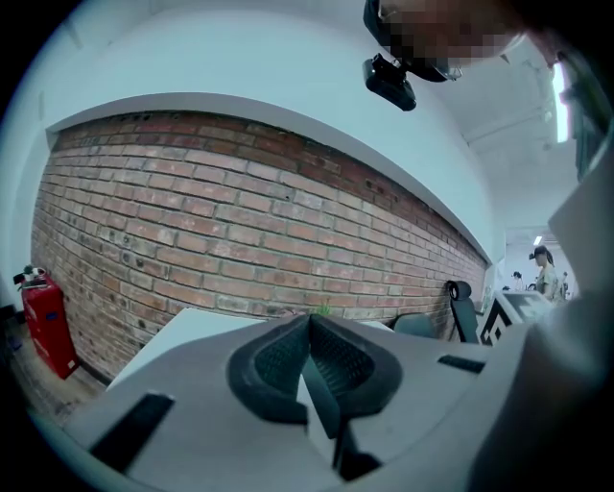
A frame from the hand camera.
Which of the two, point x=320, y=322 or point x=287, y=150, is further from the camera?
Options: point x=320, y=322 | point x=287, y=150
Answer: point x=287, y=150
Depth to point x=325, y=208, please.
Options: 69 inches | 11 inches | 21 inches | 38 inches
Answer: 21 inches
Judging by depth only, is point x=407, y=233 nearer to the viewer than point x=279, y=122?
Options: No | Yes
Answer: No
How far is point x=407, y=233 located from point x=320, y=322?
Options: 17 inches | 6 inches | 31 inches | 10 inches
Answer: 31 inches
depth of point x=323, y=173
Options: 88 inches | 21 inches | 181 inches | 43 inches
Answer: 21 inches
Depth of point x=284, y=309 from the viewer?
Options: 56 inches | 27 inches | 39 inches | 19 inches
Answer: 19 inches
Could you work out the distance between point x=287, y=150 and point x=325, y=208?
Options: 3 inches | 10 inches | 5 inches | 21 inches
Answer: 10 inches
